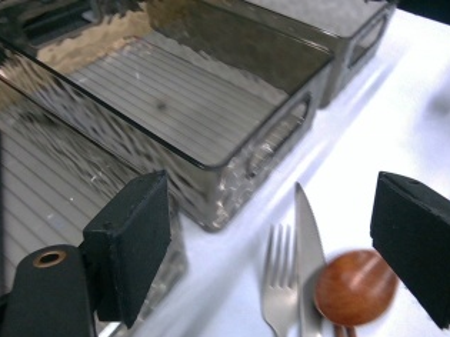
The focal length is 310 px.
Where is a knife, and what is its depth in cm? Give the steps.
Position in the image: (310, 253)
Edges: (297, 263), (324, 262)
Size in pixels = sqrt((324 - 297)**2 + (263 - 262)**2) = 27 px
Physical size ~ 1.9 cm
Depth = focal length * physical size / size in pixels = 310 * 1.9 / 27 = 21.8 cm
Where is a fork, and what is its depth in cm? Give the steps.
Position in the image: (280, 289)
Edges: (263, 284), (296, 284)
Size in pixels = 296 - 263 = 33 px
Physical size ~ 2.2 cm
Depth = focal length * physical size / size in pixels = 310 * 2.2 / 33 = 20.7 cm
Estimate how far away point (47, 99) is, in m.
0.251
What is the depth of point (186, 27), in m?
0.324
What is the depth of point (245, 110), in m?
0.305
